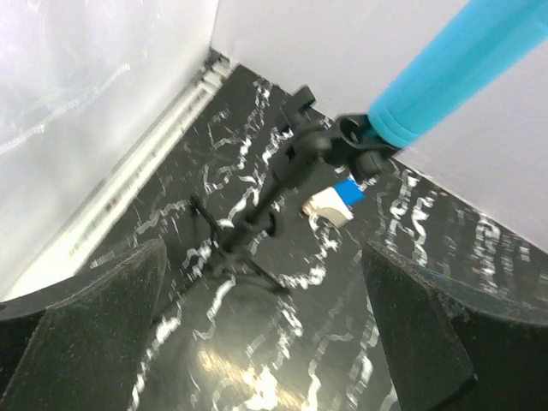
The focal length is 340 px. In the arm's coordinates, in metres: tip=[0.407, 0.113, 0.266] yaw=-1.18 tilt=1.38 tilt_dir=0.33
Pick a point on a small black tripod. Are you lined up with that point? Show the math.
Small black tripod: at (351, 143)
Where the gripper would land if lowered straight down: (190, 330)
Gap right in the image ≈ 0.039 m
Gap up in the image ≈ 0.055 m
Image right, in the arm's axes = (cos(yaw), sin(yaw)) = (cos(-1.18), sin(-1.18)) = (0.381, -0.925)
Image up, in the arm's axes = (-sin(yaw), cos(yaw)) = (0.925, 0.381)
Move = gap right × image right + gap up × image up = 0.039 × (0.381, -0.925) + 0.055 × (0.925, 0.381) = (0.066, -0.015) m
New position = tip + move = (0.407, 0.113) + (0.066, -0.015) = (0.473, 0.098) m
Length of the move = √(0.066² + (-0.015)²) = 0.068 m
Lined up (within 0.02 m)? 0.068 ≥ 0.02, so no
